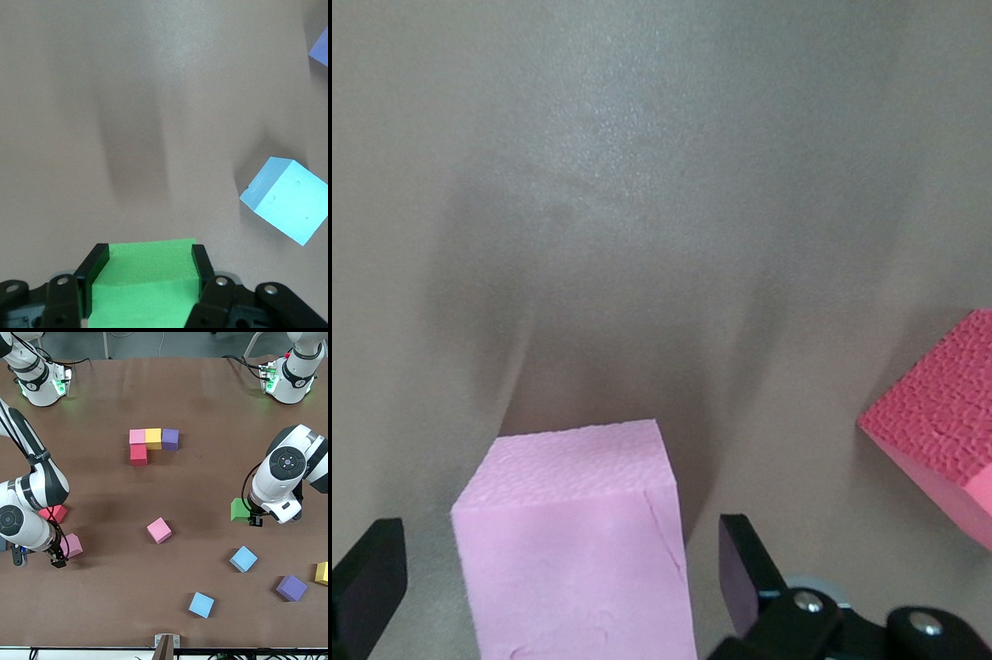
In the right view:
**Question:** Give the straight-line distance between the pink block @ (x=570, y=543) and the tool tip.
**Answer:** 0.023 meters

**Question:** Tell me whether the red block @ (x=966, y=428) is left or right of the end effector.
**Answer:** right

